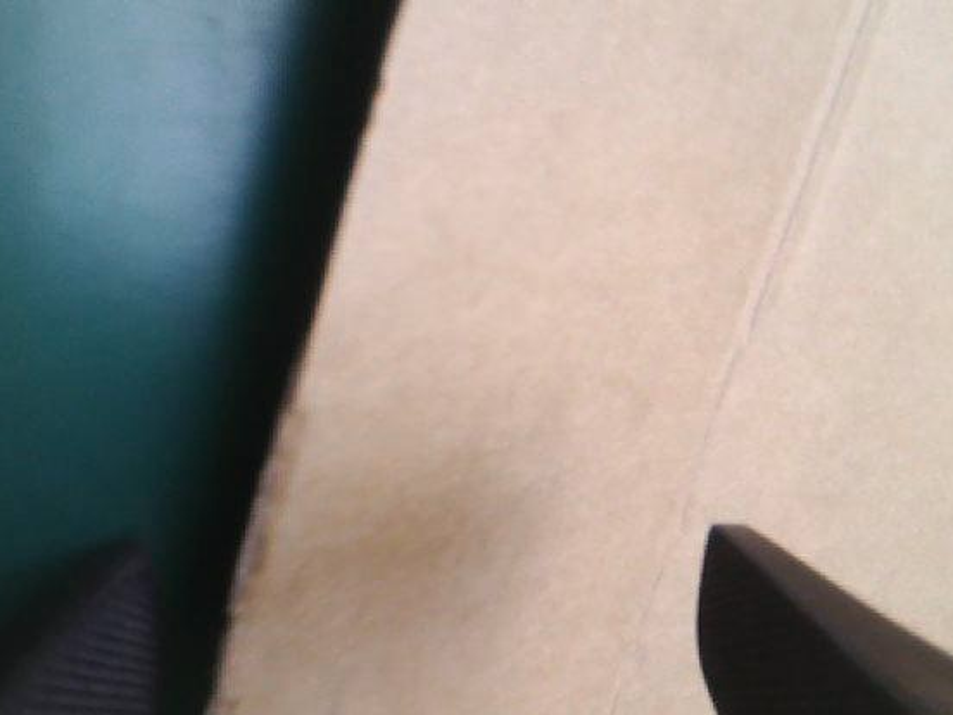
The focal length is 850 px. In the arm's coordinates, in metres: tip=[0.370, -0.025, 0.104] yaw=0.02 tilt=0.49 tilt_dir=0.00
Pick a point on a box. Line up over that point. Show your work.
Box: at (567, 344)
Where the gripper would land: (393, 554)
Error right in the image ≈ 0.035 m
Error up in the image ≈ 0.026 m
Image right, in the arm's axes = (cos(yaw), sin(yaw)) = (cos(0.02), sin(0.02)) = (1.000, 0.020)
Image up, in the arm's axes = (-sin(yaw), cos(yaw)) = (-0.020, 1.000)
Move = error right × image right + error up × image up = 0.035 × (1.000, 0.020) + 0.026 × (-0.020, 1.000) = (0.034, 0.027) m
Target = tip + move = (0.370, -0.025) + (0.034, 0.027) = (0.404, 0.002) m
Length of the move = √(0.034² + 0.027²) = 0.043 m
Lined up before the move (within 0.02 m)? 0.043 ≥ 0.02, so no
